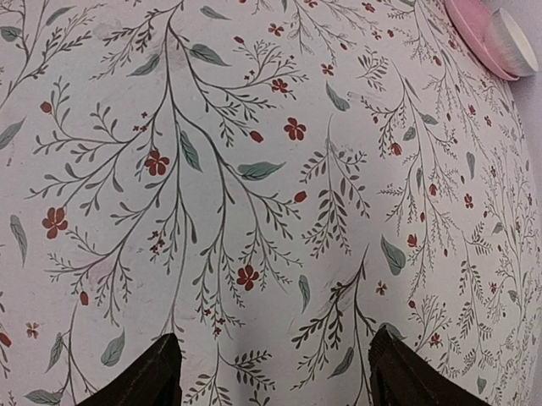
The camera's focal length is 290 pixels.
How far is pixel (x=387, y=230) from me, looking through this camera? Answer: 20.8 centimeters
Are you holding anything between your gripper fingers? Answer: No, there is nothing between the gripper fingers except the patterned surface seen beyond them.
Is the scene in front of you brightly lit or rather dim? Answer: The scene is rather dim, especially towards the corners.
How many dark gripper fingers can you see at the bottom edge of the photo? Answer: Two dark gripper fingers are visible at the bottom edge.
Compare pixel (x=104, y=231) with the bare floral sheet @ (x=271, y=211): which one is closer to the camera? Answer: Pixel (x=104, y=231)
